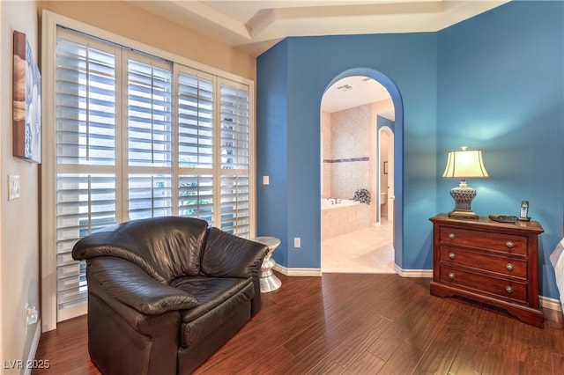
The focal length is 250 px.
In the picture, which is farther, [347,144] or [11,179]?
[347,144]

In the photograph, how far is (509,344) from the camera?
5.78 ft

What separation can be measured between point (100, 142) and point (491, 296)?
368cm

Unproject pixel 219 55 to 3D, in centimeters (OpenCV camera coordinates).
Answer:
(-76, -161, 307)

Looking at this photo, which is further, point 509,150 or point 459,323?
point 509,150

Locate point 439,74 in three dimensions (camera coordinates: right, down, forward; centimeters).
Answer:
(179, -129, 286)

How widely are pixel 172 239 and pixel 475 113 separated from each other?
10.6 ft

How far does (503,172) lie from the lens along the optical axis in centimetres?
247

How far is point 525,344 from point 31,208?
352cm

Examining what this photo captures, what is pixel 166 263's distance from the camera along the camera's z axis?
6.58ft

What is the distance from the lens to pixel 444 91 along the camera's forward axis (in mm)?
2830

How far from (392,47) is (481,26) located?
0.83 m

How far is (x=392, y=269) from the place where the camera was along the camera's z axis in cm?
316

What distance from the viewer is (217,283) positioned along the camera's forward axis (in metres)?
1.90

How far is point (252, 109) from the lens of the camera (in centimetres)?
337

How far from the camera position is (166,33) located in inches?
103

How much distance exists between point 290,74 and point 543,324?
10.8 feet

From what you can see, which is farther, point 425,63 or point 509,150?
point 425,63

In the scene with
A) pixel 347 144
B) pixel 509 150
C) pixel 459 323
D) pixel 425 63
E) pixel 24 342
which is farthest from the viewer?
pixel 347 144

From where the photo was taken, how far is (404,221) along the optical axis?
2951mm

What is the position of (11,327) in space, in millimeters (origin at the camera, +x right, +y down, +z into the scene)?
(-1290, 667, 1200)

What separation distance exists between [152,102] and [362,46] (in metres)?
2.42

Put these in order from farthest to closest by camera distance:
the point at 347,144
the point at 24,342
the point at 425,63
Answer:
the point at 347,144 → the point at 425,63 → the point at 24,342
